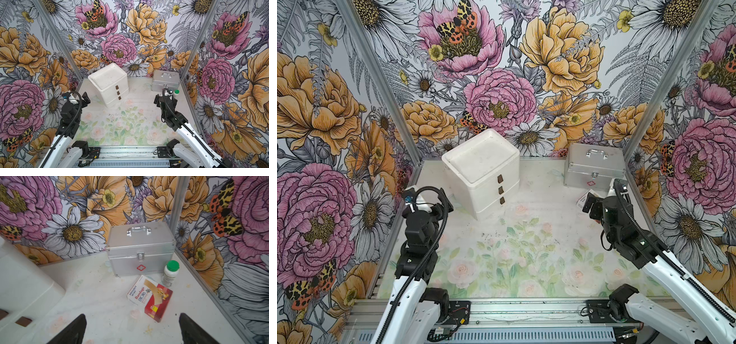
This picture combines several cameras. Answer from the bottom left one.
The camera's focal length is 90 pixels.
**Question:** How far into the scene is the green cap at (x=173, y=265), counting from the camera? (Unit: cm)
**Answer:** Roughly 33.1 cm from the viewpoint.

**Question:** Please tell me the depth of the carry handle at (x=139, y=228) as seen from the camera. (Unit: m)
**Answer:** Looks like 0.392 m.

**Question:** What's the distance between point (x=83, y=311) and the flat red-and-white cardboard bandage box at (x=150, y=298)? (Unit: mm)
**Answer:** It comes to 259 mm.

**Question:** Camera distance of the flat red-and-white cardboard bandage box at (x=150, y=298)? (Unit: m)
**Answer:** The flat red-and-white cardboard bandage box at (x=150, y=298) sits about 0.328 m away.

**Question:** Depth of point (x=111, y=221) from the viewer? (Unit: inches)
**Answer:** Roughly 19.8 in from the viewpoint.

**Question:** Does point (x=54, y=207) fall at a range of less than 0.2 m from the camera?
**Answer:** No.

